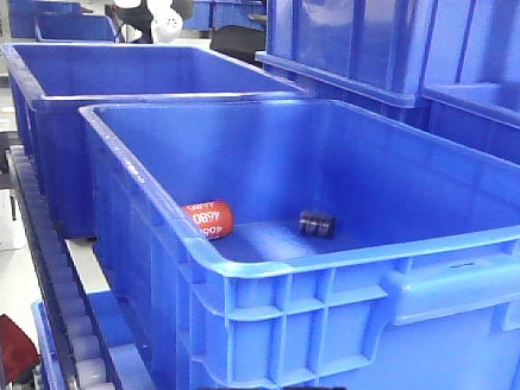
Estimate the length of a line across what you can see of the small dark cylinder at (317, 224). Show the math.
True size ≈ 4.5 cm
Opposite edges: (299, 223), (335, 226)
Size in pixels = √((335 − 299)² + (226 − 223)²) = 36 px
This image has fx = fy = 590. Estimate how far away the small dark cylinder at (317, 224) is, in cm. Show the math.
Depth = focal length × true size ÷ size in pixels = 590 × 4.5 ÷ 36 = 73.8 cm
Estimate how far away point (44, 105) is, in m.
0.628
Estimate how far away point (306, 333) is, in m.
0.339
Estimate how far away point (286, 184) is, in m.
0.778
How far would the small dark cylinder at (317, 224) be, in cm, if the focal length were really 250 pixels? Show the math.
Depth = focal length × true size ÷ size in pixels = 250 × 4.5 ÷ 36 = 31.2 cm
